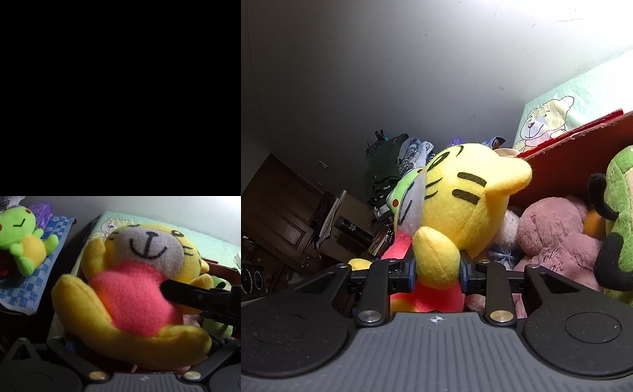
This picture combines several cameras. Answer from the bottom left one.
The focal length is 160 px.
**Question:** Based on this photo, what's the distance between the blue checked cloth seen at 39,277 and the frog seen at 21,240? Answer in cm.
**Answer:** 9.9 cm

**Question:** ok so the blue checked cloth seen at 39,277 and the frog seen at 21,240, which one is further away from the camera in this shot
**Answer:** the blue checked cloth

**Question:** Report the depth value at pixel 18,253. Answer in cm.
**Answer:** 29.0 cm

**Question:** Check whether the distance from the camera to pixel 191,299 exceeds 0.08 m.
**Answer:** yes

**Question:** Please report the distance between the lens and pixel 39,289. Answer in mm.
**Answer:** 345 mm

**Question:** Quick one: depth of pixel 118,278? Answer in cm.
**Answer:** 11.9 cm

